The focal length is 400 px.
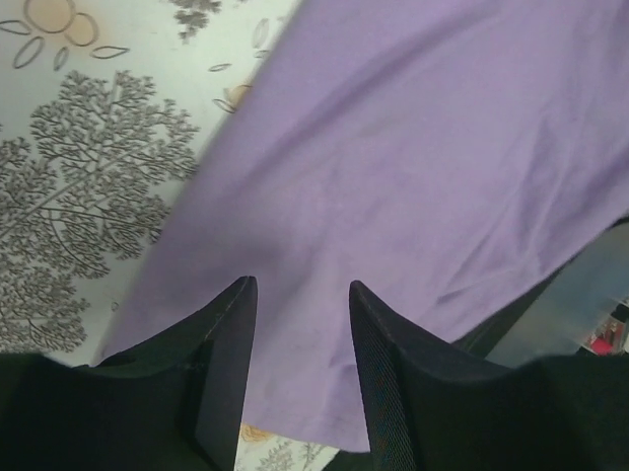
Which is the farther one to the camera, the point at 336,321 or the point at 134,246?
the point at 336,321

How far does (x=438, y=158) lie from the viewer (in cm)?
21.7

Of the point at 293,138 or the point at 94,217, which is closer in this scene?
the point at 94,217

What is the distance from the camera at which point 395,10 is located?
0.158 metres

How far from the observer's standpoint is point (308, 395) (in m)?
0.243

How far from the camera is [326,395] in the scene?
0.250m

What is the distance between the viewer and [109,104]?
0.379 ft

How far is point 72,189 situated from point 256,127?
0.065 metres

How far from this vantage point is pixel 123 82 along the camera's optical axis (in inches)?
4.53

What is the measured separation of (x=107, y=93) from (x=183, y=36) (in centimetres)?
2.8

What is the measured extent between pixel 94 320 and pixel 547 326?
1.773 feet

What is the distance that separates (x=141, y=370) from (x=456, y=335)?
28.8 cm

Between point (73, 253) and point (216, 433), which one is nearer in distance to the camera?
point (216, 433)

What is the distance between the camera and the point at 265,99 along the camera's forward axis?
0.144 m

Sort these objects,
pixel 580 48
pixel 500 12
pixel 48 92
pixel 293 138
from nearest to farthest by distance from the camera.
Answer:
pixel 48 92 < pixel 293 138 < pixel 500 12 < pixel 580 48

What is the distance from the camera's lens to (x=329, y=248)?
19.9cm

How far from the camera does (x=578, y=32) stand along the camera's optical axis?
9.30 inches

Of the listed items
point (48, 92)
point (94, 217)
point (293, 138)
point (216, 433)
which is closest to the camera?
point (216, 433)

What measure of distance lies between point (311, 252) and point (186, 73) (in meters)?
0.100

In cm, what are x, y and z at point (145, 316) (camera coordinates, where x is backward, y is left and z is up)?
(-15.7, 6.8, -3.3)

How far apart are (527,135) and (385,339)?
0.223m

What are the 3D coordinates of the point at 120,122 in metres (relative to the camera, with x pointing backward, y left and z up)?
(-0.119, 0.059, 0.035)

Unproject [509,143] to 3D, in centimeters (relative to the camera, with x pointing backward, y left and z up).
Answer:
(-24.9, -12.1, 5.7)
